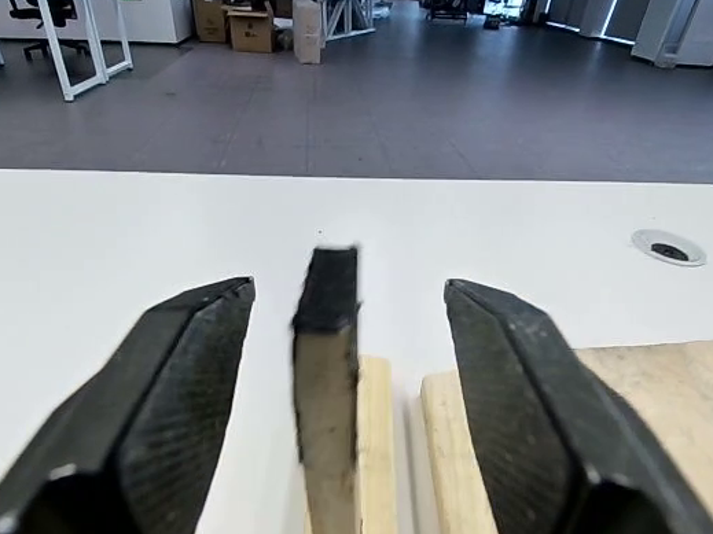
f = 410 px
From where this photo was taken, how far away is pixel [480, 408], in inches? 3.1 inches or so.
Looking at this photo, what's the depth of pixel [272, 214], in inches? That's 15.2 inches.
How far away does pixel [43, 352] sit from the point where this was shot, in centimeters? Looks like 24.4 centimeters.
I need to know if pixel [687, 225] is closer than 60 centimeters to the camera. Yes
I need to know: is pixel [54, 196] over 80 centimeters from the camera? No
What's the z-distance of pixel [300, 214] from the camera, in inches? Estimated at 15.3 inches.
